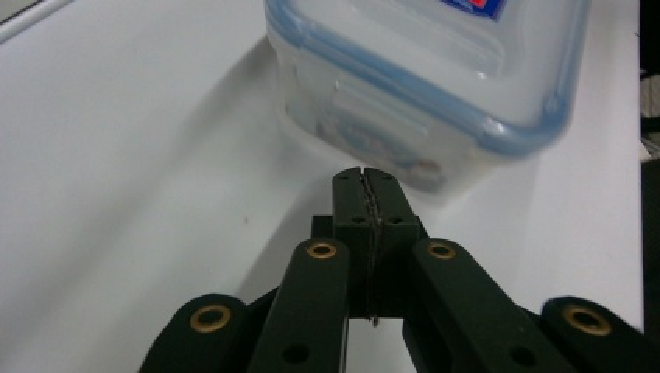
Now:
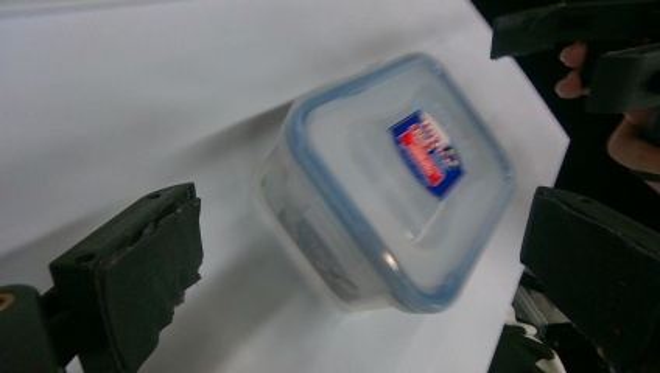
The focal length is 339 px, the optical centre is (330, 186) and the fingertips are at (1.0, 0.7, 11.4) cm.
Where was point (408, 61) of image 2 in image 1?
out of view
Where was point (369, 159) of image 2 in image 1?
[386, 9]
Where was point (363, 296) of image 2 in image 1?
[450, 174]
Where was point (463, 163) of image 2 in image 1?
out of view
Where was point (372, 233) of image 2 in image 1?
[427, 86]
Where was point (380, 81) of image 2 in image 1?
out of view
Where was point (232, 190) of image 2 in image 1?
[259, 131]
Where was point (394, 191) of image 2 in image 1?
[435, 32]
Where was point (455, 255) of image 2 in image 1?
[545, 72]
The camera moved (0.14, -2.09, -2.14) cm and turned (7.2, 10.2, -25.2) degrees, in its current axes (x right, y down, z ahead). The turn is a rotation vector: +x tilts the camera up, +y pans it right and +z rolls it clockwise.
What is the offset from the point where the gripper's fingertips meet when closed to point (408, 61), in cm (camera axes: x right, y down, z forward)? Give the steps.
In image 1: out of view, so can't triangulate
Depth: about 16.9 cm
Right of the camera = (x - centre x) * depth / focal length = (408 - 330) * 16.9 / 339 = 3.9 cm
Down from the camera = (y - centre y) * depth / focal length = (61 - 186) * 16.9 / 339 = -6.2 cm
Offset = (right, down, depth) - fingertips = (3.9, -6.2, 16.9) - (1.0, 0.7, 11.4) = (2.9, -6.9, 5.5) cm
Between the fingers? no
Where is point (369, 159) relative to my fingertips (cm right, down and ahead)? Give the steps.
In image 1: (386, 9)
Lens distortion: small
Corrected for the turn = (386, 9) rotated by (-7.2, -10.2, 25.2) degrees = (381, 88)
Parallax in y = 88 - 159 = -71 px
Pixels from centre = 88 - 186 = -98 px
Depth = (focal length * move down - pixels from centre * move ahead) / parallax = (339 * (-2.09) - (-98) * (-2.14)) / (-71) = (-708.51 - 209.72) / (-71) = -918.23 / (-71) = 12.9 cm
Right of the camera = (x - centre x) * depth / focal length = (369 - 330) * 12.9 / 339 = 1.5 cm
Down from the camera = (y - centre y) * depth / focal length = (159 - 186) * 12.9 / 339 = -1.0 cm
Offset = (right, down, depth) - fingertips = (1.5, -1.0, 12.9) - (1.0, 0.7, 11.4) = (0.5, -1.7, 1.5) cm
Between the fingers? no
